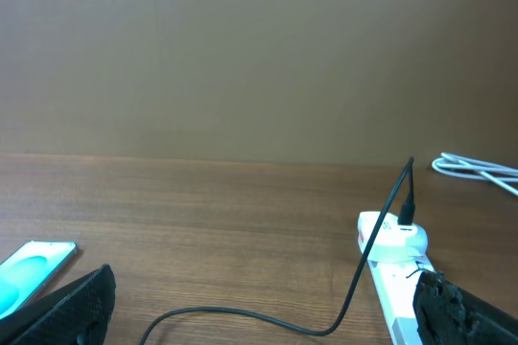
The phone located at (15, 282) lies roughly 36 cm from the fingertips.
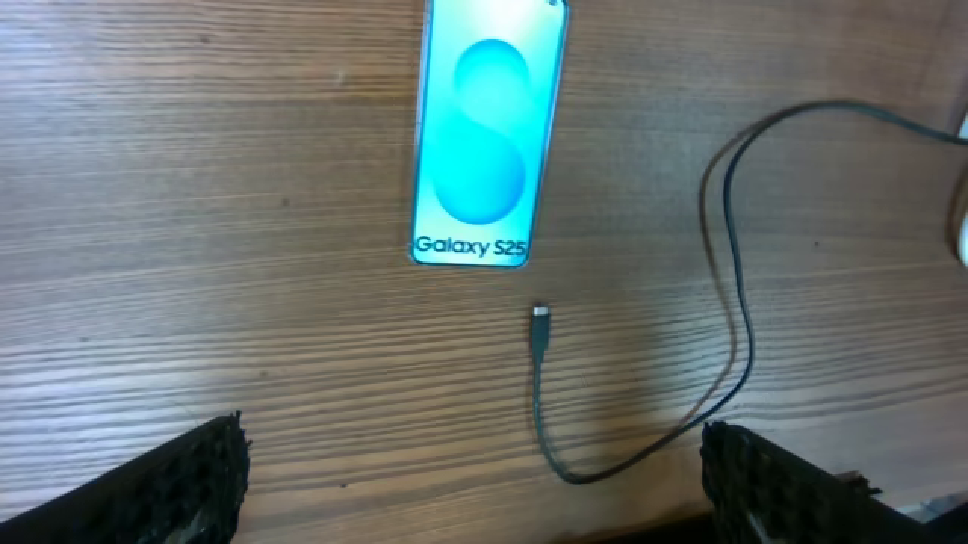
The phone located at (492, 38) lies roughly 21 cm from the fingertips.
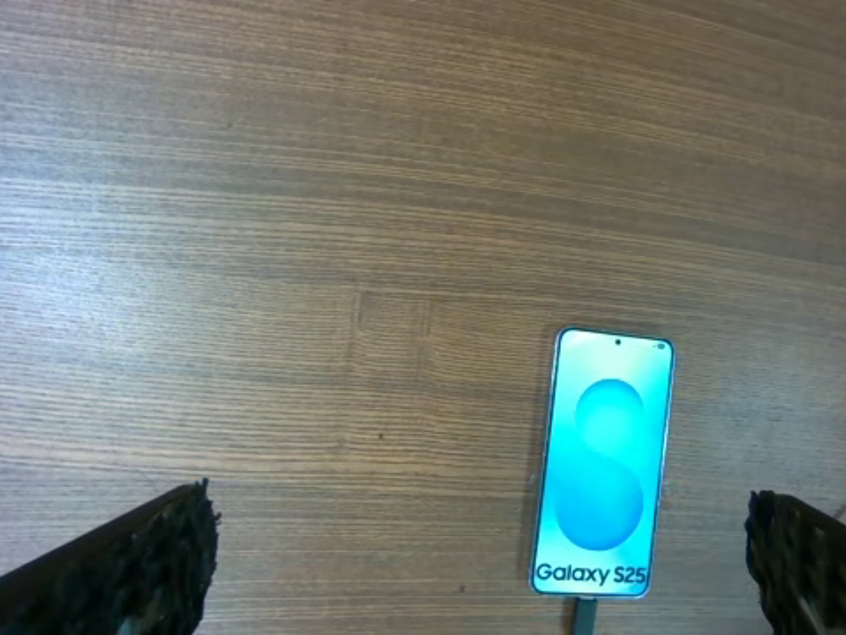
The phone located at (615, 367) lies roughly 23 cm from the fingertips.
